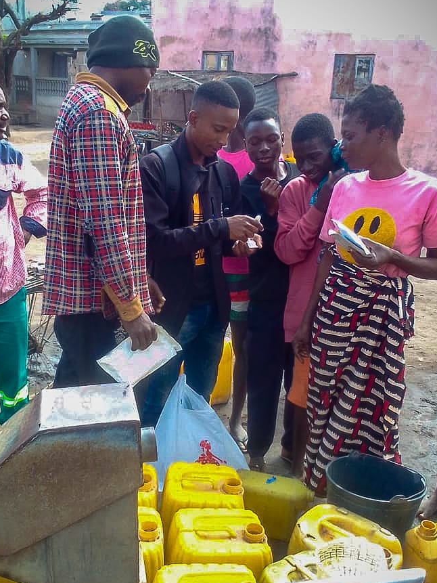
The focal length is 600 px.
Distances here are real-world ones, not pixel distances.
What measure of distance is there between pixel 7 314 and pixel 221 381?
1.63 metres

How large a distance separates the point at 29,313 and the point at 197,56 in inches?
638

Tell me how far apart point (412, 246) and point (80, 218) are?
139 cm

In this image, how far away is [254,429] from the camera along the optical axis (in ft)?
11.0

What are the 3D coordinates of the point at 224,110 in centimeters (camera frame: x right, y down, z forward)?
(3, -81, 278)

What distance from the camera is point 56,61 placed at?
31.3 meters

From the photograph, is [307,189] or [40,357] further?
[40,357]

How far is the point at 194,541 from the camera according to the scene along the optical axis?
1951 mm

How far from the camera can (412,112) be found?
15788mm

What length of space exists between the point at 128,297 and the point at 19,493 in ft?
4.93

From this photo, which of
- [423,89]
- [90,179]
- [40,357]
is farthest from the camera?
[423,89]

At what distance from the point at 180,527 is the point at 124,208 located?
123cm

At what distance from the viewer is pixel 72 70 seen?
2814cm

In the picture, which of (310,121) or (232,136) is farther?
(232,136)

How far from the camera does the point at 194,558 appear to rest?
1903 mm

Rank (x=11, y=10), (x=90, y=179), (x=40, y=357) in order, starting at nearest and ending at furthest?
(x=90, y=179) < (x=40, y=357) < (x=11, y=10)

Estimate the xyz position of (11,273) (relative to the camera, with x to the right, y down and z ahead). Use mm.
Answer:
(-1065, -88, 3089)

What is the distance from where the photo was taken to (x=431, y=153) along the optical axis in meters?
15.8

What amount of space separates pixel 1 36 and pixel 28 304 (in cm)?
2614

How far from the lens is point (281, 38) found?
1767 centimetres

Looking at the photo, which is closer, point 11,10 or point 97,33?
point 97,33

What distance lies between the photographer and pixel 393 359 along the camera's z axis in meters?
2.56

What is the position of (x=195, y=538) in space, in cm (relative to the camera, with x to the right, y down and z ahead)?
(-8, 83, 197)
